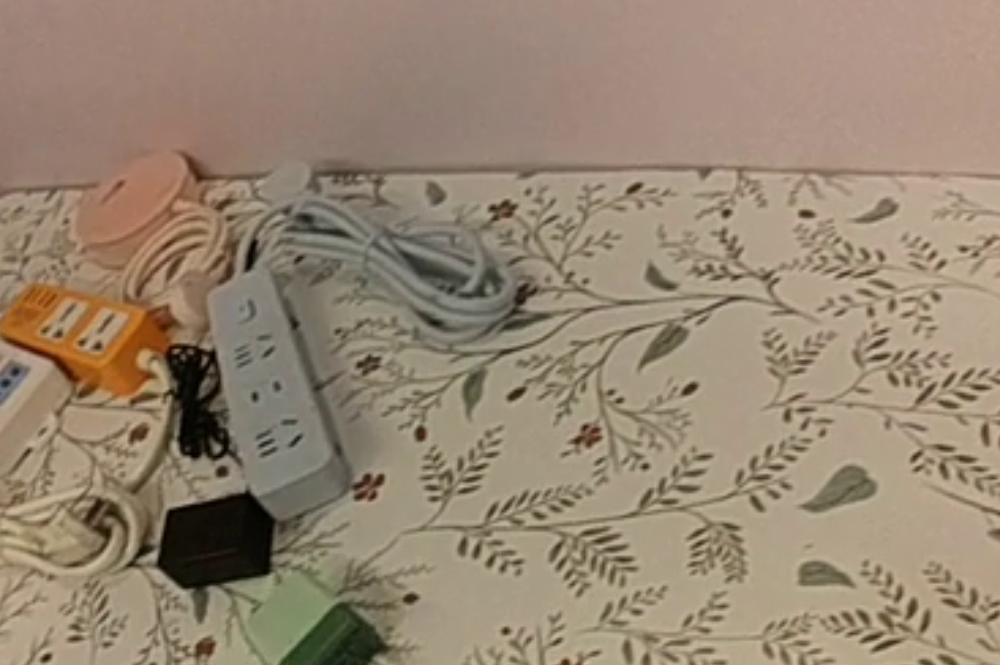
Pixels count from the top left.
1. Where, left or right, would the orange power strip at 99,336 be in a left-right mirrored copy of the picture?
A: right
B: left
A
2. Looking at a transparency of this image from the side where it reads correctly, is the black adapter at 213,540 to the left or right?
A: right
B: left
B
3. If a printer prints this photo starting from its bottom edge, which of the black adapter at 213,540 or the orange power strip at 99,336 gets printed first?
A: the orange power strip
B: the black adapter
B
